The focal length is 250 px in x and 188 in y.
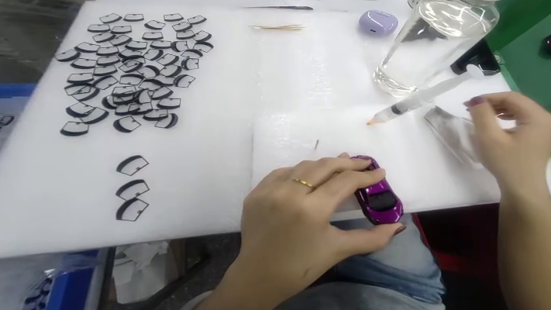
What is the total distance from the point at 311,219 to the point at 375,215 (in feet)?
0.21

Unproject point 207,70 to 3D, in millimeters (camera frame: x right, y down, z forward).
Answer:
(-79, -136, 302)

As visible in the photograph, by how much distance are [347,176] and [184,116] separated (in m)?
0.20

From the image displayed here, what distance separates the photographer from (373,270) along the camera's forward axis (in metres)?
0.37

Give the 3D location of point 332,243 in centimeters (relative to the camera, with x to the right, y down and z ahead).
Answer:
(4.0, 7.5, 17.4)

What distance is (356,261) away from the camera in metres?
0.37

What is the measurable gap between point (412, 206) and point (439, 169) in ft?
0.21

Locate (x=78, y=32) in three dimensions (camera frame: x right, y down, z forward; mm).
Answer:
(-234, -201, 330)

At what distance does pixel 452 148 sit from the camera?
0.826 ft

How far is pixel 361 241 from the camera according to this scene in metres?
0.18

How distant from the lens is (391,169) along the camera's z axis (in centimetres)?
26.4

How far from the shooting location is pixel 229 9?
333mm

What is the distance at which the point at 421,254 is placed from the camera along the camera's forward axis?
384 mm

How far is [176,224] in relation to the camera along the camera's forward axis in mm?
261

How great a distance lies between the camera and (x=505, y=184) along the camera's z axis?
0.614ft
